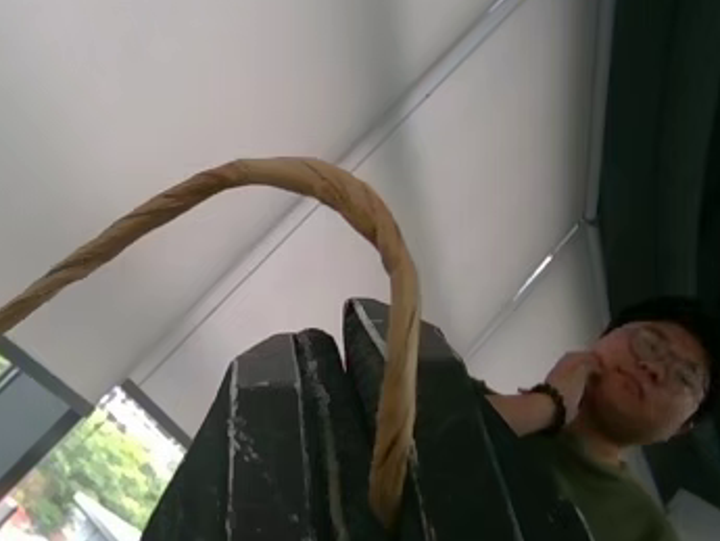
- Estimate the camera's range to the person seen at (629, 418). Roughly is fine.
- 1121 mm
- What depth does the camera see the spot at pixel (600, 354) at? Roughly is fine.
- 1160 mm
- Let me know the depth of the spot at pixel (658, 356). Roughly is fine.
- 1128 mm
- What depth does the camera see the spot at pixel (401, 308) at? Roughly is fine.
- 70 mm
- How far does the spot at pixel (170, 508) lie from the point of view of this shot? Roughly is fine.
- 64 mm
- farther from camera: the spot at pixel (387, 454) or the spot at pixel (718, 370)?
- the spot at pixel (718, 370)
